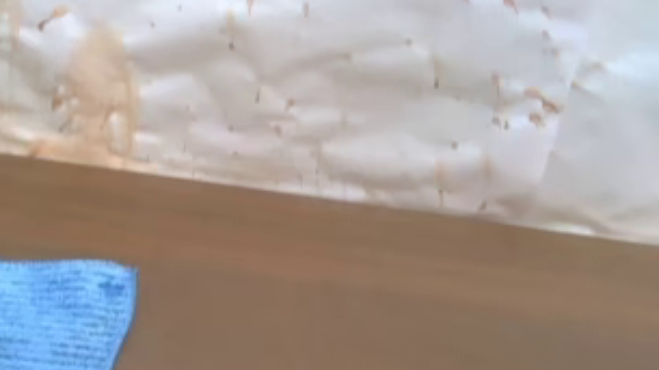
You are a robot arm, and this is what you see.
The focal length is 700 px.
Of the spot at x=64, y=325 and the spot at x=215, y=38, the spot at x=64, y=325 is lower.
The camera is 251 millimeters above the table.
